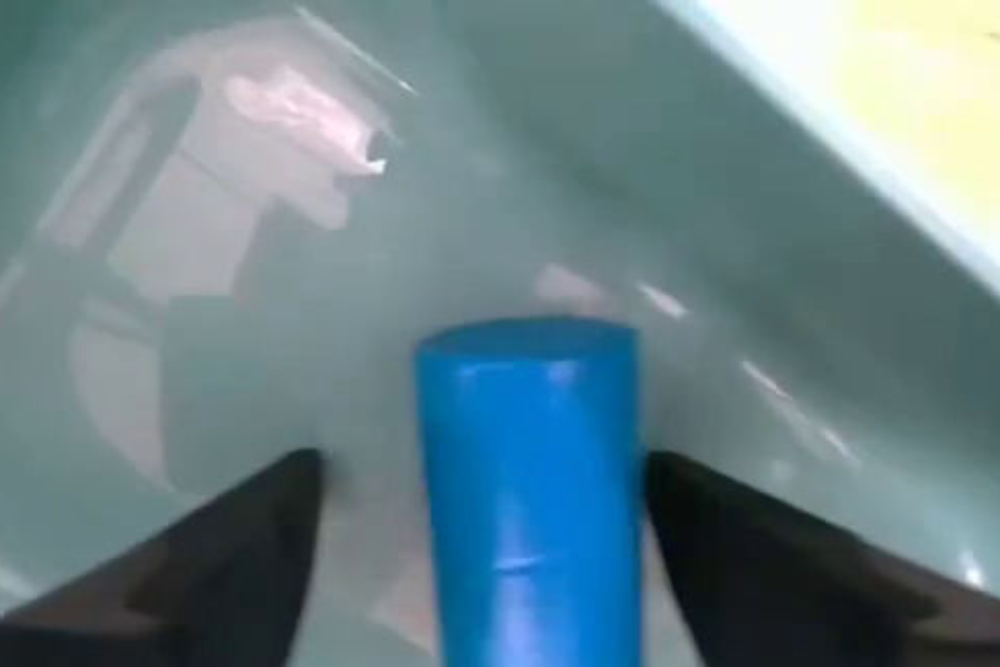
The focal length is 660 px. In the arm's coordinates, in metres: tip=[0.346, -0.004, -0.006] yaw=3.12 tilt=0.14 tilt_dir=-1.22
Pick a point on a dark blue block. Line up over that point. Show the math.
Dark blue block: pixel (530, 503)
Going straight down, the gripper lands at: (493, 473)
Offset right in the picture ≈ 0.005 m
Offset up in the picture ≈ 0.003 m
Picture right, in the arm's axes = (cos(yaw), sin(yaw)) = (cos(3.12), sin(3.12)) = (-1.000, 0.022)
Picture up, in the arm's axes = (-sin(yaw), cos(yaw)) = (-0.022, -1.000)
Move = offset right × picture right + offset up × picture up = 0.005 × (-1.000, 0.022) + 0.003 × (-0.022, -1.000) = (-0.005, -0.003) m
Goal = tip + move = (0.346, -0.004) + (-0.005, -0.003) = (0.341, -0.007) m
Distance to move = √((-0.005)² + (-0.003)²) = 0.006 m
Lined up already (within 0.02 m)? 0.006 < 0.02, so yes
